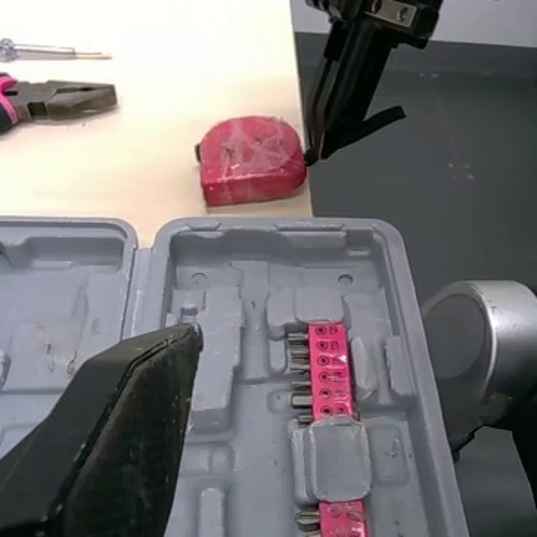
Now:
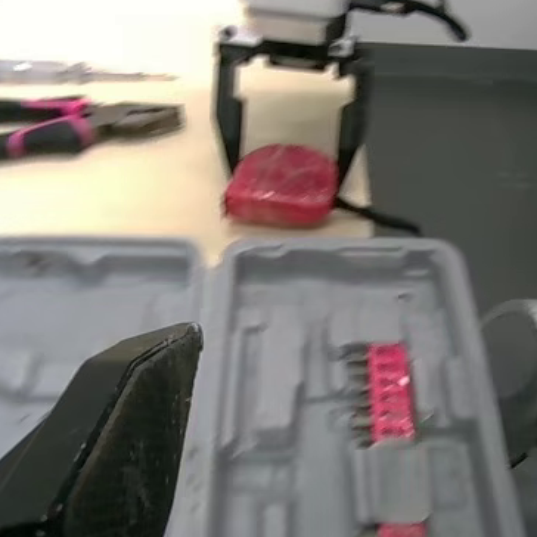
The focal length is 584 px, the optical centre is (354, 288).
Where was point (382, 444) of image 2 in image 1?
[322, 423]
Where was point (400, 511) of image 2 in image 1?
[340, 488]
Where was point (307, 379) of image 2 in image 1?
[246, 360]
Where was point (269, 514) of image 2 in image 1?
[206, 497]
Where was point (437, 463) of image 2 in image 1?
[377, 441]
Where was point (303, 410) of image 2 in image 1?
[241, 392]
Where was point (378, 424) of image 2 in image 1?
[318, 402]
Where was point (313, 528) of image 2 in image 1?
[252, 510]
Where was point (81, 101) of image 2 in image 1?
[7, 78]
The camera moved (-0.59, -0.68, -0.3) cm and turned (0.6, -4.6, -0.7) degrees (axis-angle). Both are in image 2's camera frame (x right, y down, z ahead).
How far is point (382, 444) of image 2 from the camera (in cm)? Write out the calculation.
In image 1: (322, 423)
Lens distortion: small
With the camera's turn undone = (322, 423) rotated by (-0.6, 4.6, 0.7) degrees = (367, 429)
Disparity in x = 367 − 382 = -15 px
Pixels from centre = 367 − 354 = 13 px
Depth = (focal length × move right − pixels from centre × move ahead) ÷ disparity = (584 × (-0.59) − 13 × (-0.3)) ÷ (-15) = (-344.56 − (-3.9)) ÷ (-15) = -340.66 ÷ (-15) = 22.7 cm
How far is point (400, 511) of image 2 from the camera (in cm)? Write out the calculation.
In image 1: (340, 488)
Lens distortion: small
With the camera's turn undone = (340, 488) rotated by (-0.6, 4.6, 0.7) degrees = (384, 495)
Disparity in x = 384 − 400 = -16 px
Pixels from centre = 384 − 354 = 30 px
Depth = (focal length × move right − pixels from centre × move ahead) ÷ disparity = (584 × (-0.59) − 30 × (-0.3)) ÷ (-16) = (-344.56 − (-9)) ÷ (-16) = -335.56 ÷ (-16) = 21.0 cm
